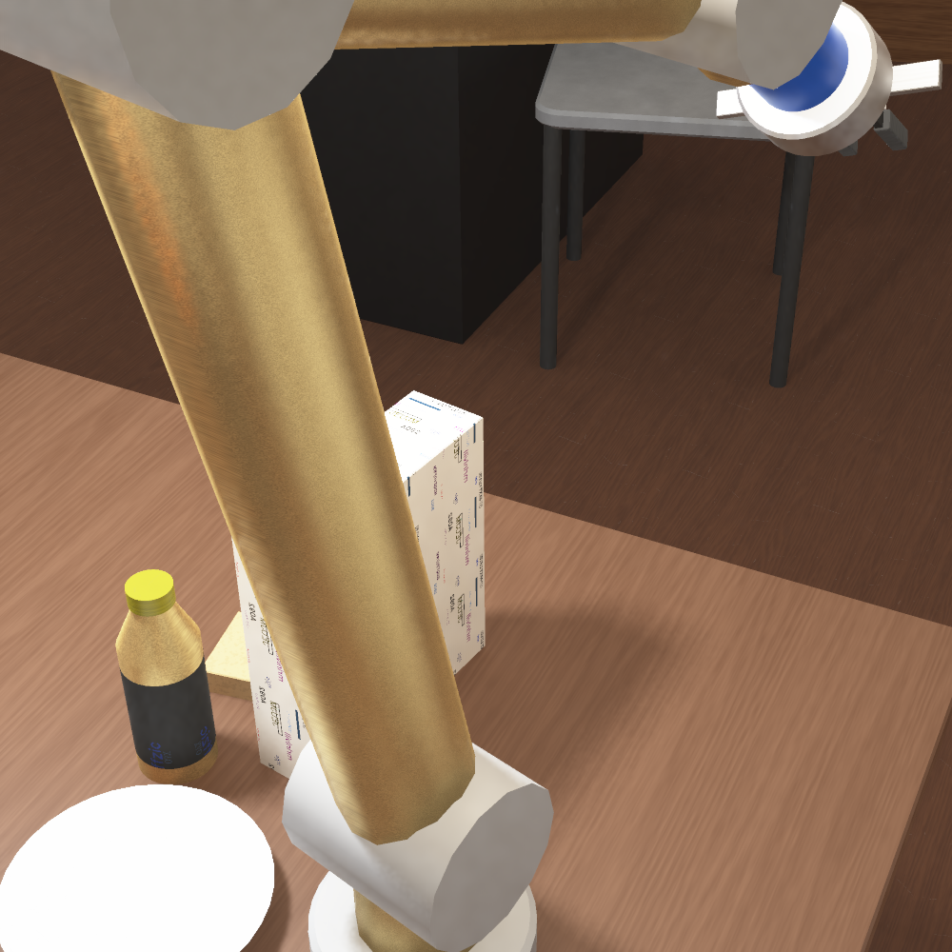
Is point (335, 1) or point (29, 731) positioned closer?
point (335, 1)

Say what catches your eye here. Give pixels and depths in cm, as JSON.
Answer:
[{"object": "bottle", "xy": [165, 683], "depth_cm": 100.0}]

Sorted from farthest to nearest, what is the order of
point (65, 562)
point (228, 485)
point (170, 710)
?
point (65, 562) → point (170, 710) → point (228, 485)

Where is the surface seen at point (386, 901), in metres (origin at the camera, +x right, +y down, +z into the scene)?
(-0.047, 0.224, 0.836)

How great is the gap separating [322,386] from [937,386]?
84.74 inches

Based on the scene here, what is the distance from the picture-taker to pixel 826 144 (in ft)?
2.910

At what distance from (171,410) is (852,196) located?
2079 millimetres

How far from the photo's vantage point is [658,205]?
3.134m

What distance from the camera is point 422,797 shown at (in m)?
0.798

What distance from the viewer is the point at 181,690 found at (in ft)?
3.310

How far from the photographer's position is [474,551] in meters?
1.095

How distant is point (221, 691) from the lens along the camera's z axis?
1.119 metres

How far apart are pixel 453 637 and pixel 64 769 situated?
0.911 feet

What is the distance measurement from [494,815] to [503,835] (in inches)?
0.89

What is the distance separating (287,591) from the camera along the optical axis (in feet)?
2.238

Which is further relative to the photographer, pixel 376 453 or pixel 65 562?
pixel 65 562

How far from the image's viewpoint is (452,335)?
2.712 metres

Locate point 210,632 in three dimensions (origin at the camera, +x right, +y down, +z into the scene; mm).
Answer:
(-196, 116, 1175)
